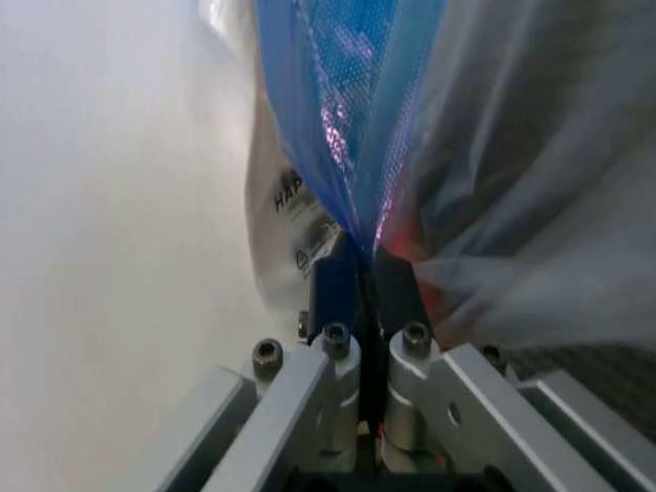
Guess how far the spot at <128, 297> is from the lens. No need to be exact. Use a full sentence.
Relative to the camera, the spot at <128, 297> sits at a depth of 0.35 metres.
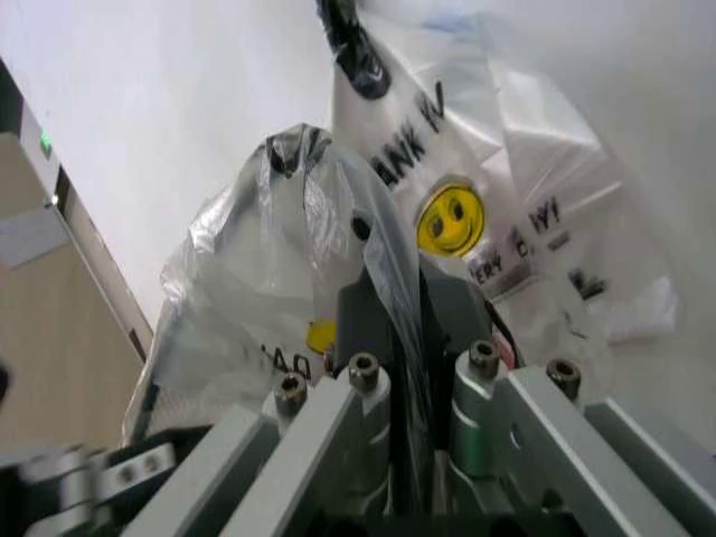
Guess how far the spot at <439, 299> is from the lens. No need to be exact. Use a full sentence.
Relative to the camera, the spot at <439, 299> sits at a depth of 0.11 metres.
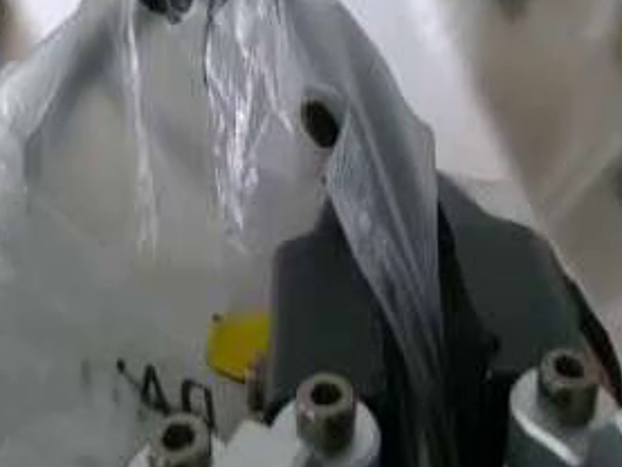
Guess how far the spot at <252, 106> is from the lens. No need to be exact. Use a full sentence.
Relative to the camera, the spot at <252, 106> sits at a depth of 0.14 metres.
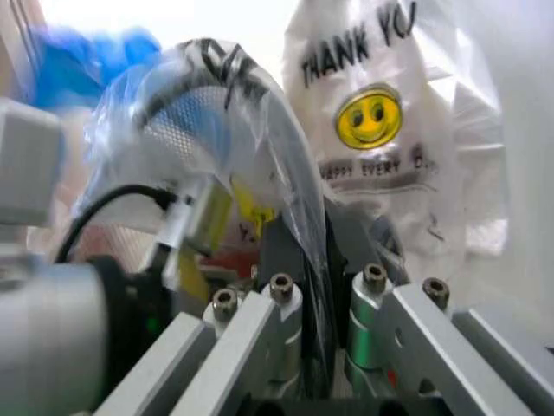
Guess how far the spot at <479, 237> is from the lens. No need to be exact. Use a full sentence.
Relative to the camera, the spot at <479, 237> sits at a depth of 0.36 metres.
